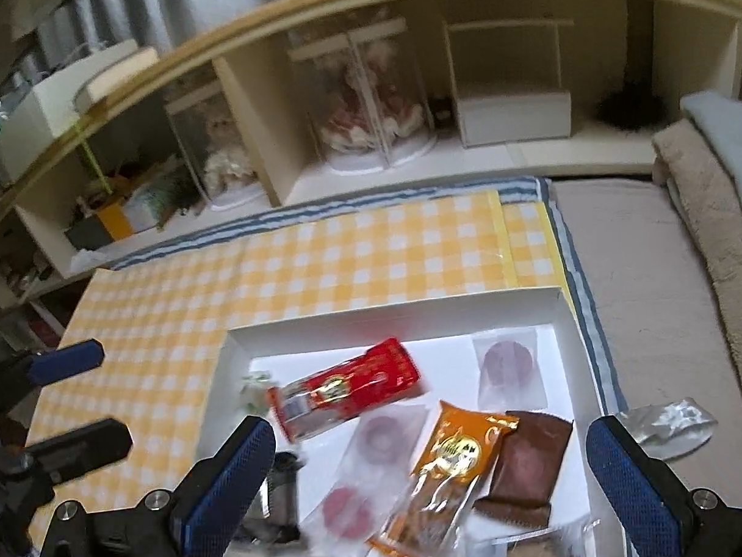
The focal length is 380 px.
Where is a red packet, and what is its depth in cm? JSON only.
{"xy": [351, 386], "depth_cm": 29.2}
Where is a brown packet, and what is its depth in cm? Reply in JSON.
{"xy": [528, 469], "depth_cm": 24.1}
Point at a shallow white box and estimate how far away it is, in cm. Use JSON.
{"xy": [388, 310], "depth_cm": 31.1}
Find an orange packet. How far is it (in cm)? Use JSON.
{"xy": [449, 472], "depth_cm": 23.7}
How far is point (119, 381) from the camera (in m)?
0.357
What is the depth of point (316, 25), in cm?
37.9
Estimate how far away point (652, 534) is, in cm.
6.2
